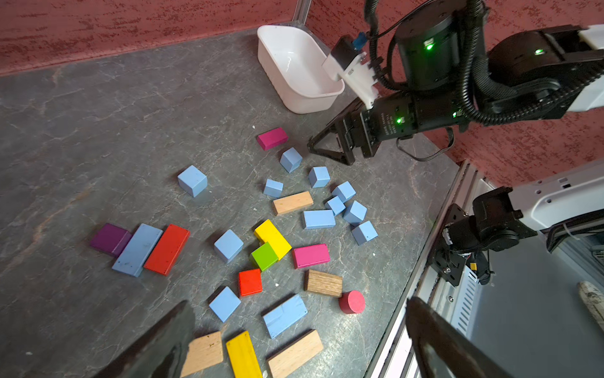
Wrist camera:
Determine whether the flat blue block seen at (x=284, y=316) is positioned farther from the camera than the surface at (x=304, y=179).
no

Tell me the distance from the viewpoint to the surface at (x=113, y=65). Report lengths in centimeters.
42.0 centimeters

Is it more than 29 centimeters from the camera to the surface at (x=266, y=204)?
yes

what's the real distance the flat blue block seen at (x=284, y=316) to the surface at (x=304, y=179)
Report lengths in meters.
0.234 meters

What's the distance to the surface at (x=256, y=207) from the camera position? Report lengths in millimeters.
381 millimeters

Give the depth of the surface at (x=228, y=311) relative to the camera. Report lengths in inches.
11.2 inches

